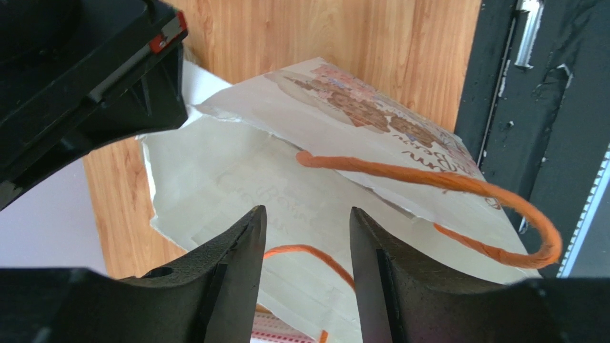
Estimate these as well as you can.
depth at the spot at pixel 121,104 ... 5.7 inches
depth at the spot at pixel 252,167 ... 12.6 inches
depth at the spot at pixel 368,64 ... 15.7 inches
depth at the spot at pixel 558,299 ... 1.2 inches
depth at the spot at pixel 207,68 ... 19.0 inches
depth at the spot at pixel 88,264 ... 28.0 inches
